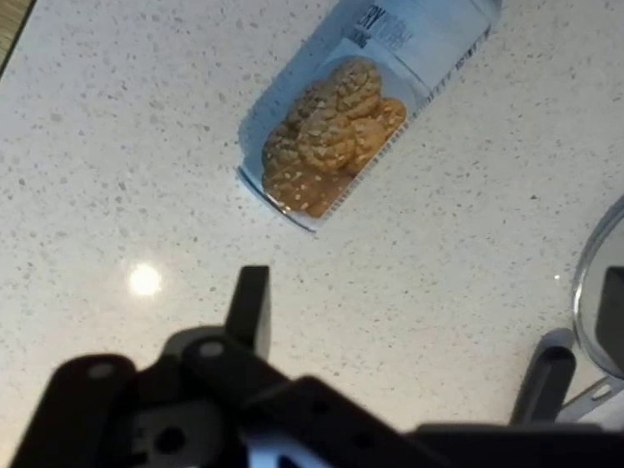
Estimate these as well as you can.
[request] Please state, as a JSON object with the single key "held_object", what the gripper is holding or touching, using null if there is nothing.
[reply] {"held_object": null}
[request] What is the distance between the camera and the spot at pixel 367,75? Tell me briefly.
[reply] Maybe 29.6 centimetres.
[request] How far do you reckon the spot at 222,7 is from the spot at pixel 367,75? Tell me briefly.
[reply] It's about 9.1 centimetres.
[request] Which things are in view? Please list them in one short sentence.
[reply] The view contains a light blue food package, a black-handled item, part of a round clear object with a rim, and parts of a dark gripper on a speckled counter.
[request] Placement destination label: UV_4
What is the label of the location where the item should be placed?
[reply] UV_4
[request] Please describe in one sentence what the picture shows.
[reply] The picture shows a pale speckled countertop seen from above, with a light blue package picturing seeded baked goods near the top, dark gripper parts at the bottom, and a partly visible round clear object and a black handle at the right.
